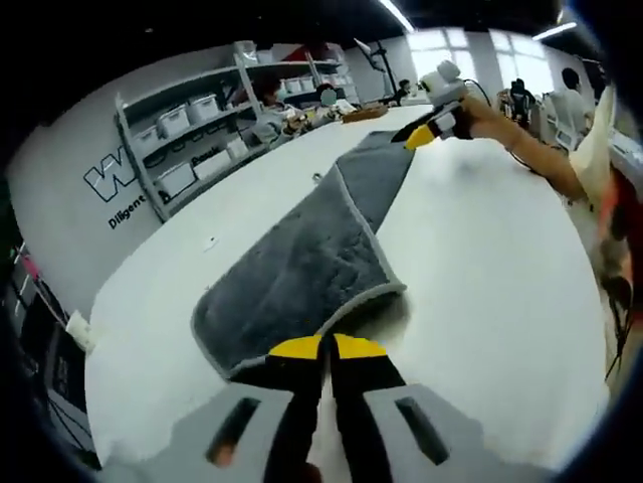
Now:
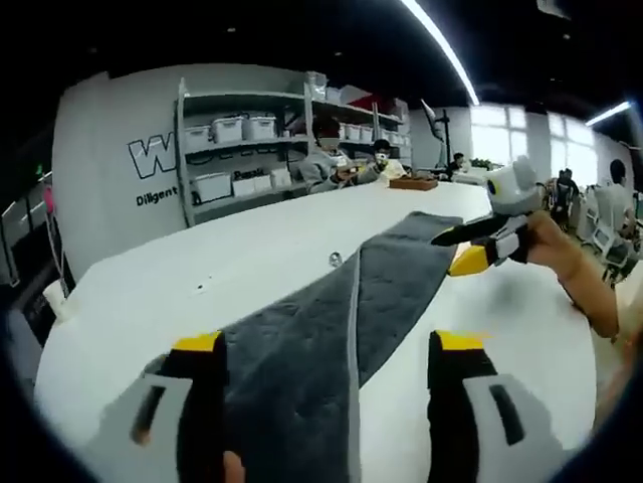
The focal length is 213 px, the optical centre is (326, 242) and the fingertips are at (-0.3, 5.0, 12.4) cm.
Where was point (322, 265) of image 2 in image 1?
[308, 185]
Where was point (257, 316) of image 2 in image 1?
[273, 229]
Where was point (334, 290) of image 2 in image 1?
[326, 192]
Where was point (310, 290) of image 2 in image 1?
[307, 199]
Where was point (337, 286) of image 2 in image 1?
[327, 189]
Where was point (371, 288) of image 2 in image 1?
[354, 183]
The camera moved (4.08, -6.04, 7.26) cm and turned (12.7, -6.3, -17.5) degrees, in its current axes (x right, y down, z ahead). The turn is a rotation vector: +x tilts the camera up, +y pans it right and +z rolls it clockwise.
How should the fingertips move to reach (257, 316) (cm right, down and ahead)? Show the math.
Match in image 1: (273, 229)
Lens distortion: too large to triangulate
Estimated depth: about 24.1 cm
Right of the camera: about -8.4 cm
Down from the camera: about 9.1 cm
Offset = (right, down, depth) - fingertips = (-8.4, 9.1, 24.1) - (-0.3, 5.0, 12.4) = (-8.1, 4.1, 11.7) cm
Would the fingertips close on that exact spot? no
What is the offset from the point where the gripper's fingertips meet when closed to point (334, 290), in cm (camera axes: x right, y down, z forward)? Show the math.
Match in image 1: (326, 192)
Lens distortion: small
Without the rotation = (326, 192) rotated by (-12.7, 6.3, 17.5) degrees = (357, 245)
Parallax in y = 245 - 290 = -45 px
Pixels from centre = 245 - 242 = 3 px
Depth = (focal length * move down - pixels from centre * move ahead) / parallax = (213 * (-6.04) - 3 * 7.26) / (-45) = (-1286.52 - 21.78) / (-45) = -1308.3 / (-45) = 29.1 cm
Right of the camera = (x - centre x) * depth / focal length = (334 - 326) * 29.1 / 213 = 1.1 cm
Down from the camera = (y - centre y) * depth / focal length = (290 - 242) * 29.1 / 213 = 6.6 cm
Offset = (right, down, depth) - fingertips = (1.1, 6.6, 29.1) - (-0.3, 5.0, 12.4) = (1.4, 1.6, 16.7) cm
Would the fingertips close on that exact spot? no
